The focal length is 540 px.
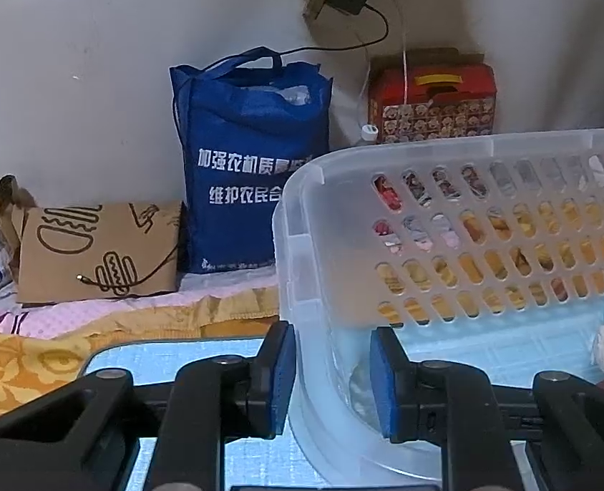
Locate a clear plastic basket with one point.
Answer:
(512, 142)

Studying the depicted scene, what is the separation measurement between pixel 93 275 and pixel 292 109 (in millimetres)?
454

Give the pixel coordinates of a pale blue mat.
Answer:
(255, 469)

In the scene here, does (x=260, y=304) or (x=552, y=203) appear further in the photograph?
(x=260, y=304)

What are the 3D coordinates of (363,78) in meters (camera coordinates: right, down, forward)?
(0.119, -0.326, 1.001)

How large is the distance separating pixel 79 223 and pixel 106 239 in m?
0.068

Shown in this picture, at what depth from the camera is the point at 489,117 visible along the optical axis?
105.9 cm

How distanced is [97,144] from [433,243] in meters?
0.807

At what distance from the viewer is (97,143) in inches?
36.36

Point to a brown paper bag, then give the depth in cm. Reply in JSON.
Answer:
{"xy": [97, 250], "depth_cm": 92.8}

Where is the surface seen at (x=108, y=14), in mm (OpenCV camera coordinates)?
(-337, -390, 810)

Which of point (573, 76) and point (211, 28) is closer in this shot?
point (211, 28)

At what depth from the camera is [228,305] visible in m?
0.782

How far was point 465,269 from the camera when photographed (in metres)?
0.296

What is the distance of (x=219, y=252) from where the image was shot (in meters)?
0.933

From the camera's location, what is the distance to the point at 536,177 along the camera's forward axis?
27.3 centimetres

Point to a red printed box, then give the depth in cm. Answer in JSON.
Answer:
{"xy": [434, 104], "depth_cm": 100.6}

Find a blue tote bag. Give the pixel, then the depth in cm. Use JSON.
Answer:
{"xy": [247, 169], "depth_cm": 86.5}

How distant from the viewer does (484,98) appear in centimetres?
103.2

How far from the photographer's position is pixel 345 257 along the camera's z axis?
0.272 m

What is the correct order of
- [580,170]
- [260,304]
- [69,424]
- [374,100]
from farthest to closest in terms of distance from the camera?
[374,100] → [260,304] → [580,170] → [69,424]
